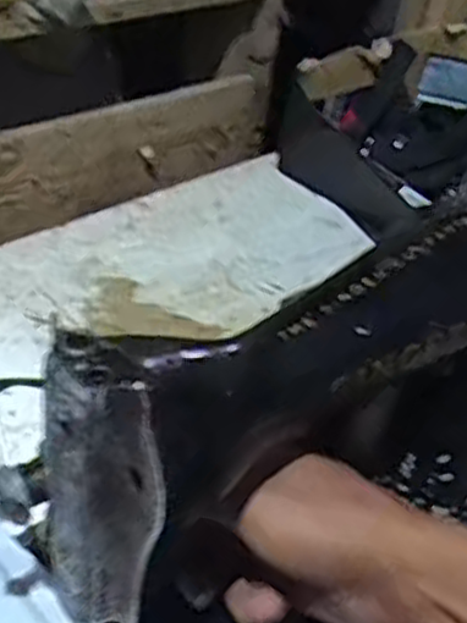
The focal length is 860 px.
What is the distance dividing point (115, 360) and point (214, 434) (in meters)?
0.058

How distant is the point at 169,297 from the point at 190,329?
0.035m

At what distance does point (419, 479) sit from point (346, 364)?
0.484 ft

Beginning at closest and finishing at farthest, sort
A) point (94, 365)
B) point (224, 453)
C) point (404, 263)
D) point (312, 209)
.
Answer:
point (94, 365), point (224, 453), point (404, 263), point (312, 209)

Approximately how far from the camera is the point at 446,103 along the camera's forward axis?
85.4 cm

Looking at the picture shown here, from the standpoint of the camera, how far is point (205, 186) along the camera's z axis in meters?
0.755

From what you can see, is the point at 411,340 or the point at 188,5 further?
the point at 188,5

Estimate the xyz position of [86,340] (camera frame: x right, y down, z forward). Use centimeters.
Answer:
(-5.2, 1.0, 30.5)

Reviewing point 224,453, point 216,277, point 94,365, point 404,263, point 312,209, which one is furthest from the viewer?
point 312,209

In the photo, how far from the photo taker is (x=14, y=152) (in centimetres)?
77.8

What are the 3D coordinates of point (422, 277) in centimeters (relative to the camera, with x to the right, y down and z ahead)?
(8.6, -1.5, 38.9)

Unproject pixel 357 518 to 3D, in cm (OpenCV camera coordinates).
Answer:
(5.3, 8.7, 36.8)

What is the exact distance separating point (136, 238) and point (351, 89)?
268mm

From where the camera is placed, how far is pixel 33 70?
0.817 metres

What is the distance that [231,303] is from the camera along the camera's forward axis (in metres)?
0.640

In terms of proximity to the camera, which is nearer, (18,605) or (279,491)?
(279,491)

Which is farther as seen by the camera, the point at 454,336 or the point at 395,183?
the point at 395,183

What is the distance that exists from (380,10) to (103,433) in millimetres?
1282

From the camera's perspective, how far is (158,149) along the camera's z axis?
872 mm

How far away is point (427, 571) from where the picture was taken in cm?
36.2

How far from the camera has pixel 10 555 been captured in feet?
1.466

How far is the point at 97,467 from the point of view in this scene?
313mm

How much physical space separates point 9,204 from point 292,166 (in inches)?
10.47
